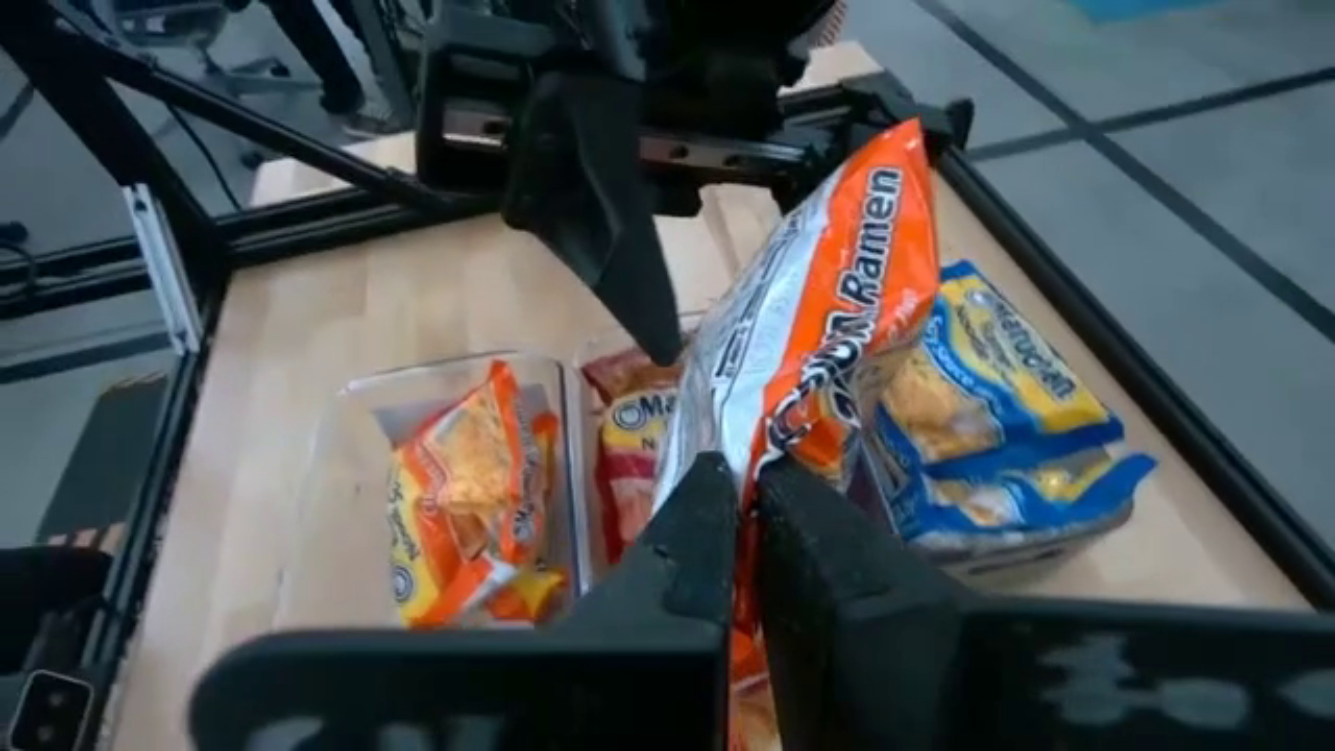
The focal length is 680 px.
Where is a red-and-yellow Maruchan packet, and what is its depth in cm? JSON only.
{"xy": [474, 462], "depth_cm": 39.8}
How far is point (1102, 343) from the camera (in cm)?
51.2
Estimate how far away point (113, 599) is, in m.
0.459
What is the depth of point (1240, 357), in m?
1.503
